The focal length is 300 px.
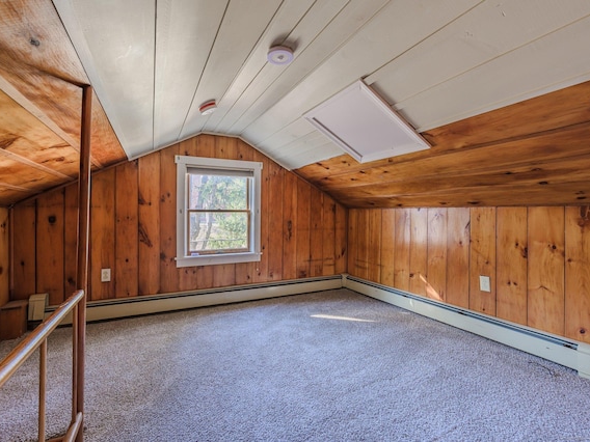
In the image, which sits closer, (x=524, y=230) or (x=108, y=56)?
(x=108, y=56)

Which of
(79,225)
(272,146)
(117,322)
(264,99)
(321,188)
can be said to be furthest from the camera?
(321,188)

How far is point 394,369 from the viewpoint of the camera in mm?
1979

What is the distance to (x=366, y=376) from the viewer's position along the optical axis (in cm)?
189

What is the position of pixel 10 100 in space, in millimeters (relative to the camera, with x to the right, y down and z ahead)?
(-979, -417, 976)

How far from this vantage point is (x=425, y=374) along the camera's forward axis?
193 centimetres

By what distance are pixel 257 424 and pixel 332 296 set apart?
2335 millimetres

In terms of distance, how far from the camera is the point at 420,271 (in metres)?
3.18

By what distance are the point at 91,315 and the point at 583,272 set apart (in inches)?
153

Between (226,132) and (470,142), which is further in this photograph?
(226,132)

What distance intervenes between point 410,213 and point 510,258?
1.02 metres

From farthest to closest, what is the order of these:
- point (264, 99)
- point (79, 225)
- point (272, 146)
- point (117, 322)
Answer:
point (272, 146) > point (117, 322) > point (264, 99) > point (79, 225)

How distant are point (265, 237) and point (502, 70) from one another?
8.71ft

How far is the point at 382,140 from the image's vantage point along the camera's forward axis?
2.21 metres

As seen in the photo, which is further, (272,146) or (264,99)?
(272,146)

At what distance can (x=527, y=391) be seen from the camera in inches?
69.8

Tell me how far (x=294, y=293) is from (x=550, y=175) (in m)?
2.67

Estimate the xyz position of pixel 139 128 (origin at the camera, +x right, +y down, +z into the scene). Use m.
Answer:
(-1.08, -0.64, 2.00)

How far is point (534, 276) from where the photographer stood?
7.66 feet

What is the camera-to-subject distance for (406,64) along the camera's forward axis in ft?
4.85

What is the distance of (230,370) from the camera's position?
190 cm

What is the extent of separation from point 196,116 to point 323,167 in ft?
4.61

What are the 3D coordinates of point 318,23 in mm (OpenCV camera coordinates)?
(96, -843, 1271)
